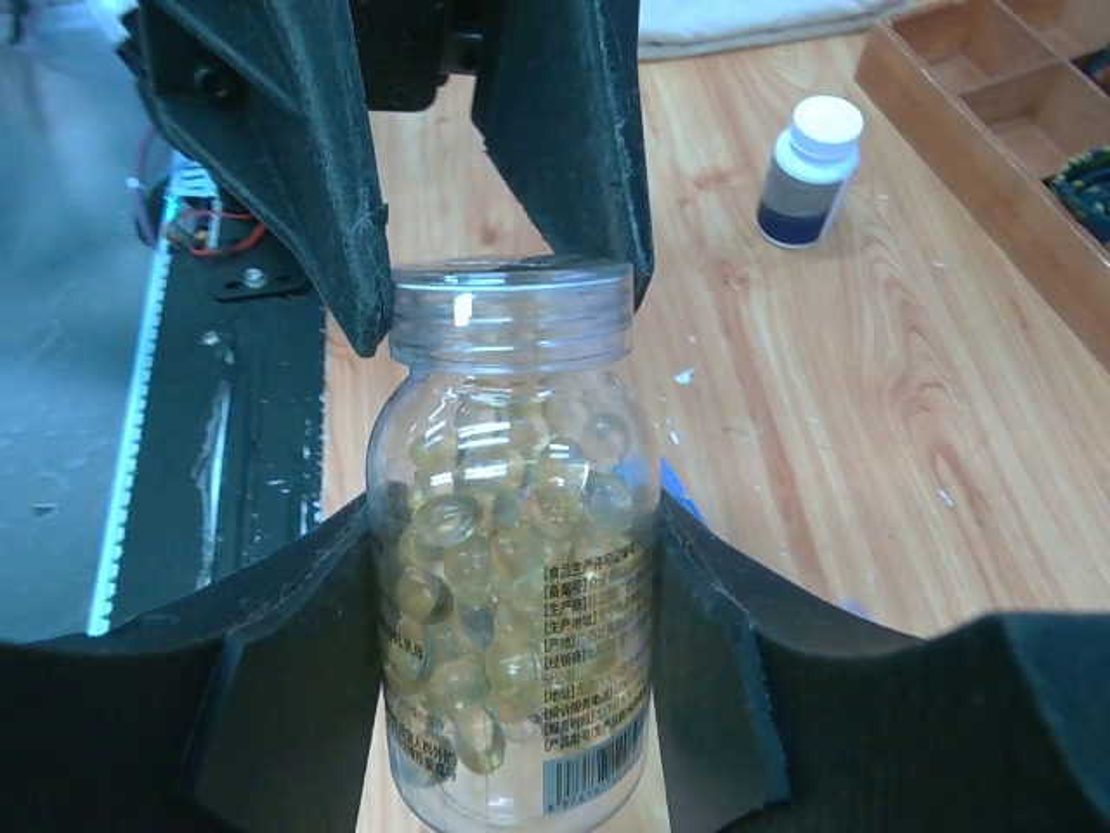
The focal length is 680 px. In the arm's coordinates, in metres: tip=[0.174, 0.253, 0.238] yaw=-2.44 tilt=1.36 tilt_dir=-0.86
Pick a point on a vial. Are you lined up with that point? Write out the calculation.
Vial: at (816, 160)
Where the gripper would land if lowered vertically: (520, 500)
Offset right in the picture ≈ 0.157 m
Offset up in the picture ≈ 0.264 m
Picture right, in the arm's axes = (cos(yaw), sin(yaw)) = (cos(-2.44), sin(-2.44)) = (-0.764, -0.645)
Picture up, in the arm's axes = (-sin(yaw), cos(yaw)) = (0.645, -0.764)
Move = offset right × picture right + offset up × picture up = 0.157 × (-0.764, -0.645) + 0.264 × (0.645, -0.764) = (0.050, -0.303) m
New position = tip + move = (0.174, 0.253) + (0.050, -0.303) = (0.224, -0.050) m
Distance to move = √(0.050² + (-0.303)²) = 0.307 m
Lined up (within 0.02 m)? 0.307 ≥ 0.02, so no
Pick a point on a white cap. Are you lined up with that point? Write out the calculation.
White cap: at (826, 125)
Where the gripper would land if lowered vertically: (520, 500)
Offset right in the picture ≈ 0.159 m
Offset up in the picture ≈ 0.275 m
Picture right, in the arm's axes = (cos(yaw), sin(yaw)) = (cos(-2.44), sin(-2.44)) = (-0.764, -0.645)
Picture up, in the arm's axes = (-sin(yaw), cos(yaw)) = (0.645, -0.764)
Move = offset right × picture right + offset up × picture up = 0.159 × (-0.764, -0.645) + 0.275 × (0.645, -0.764) = (0.056, -0.313) m
New position = tip + move = (0.174, 0.253) + (0.056, -0.313) = (0.230, -0.060) m
Distance to move = √(0.056² + (-0.313)²) = 0.318 m
Lined up (within 0.02 m)? 0.318 ≥ 0.02, so no
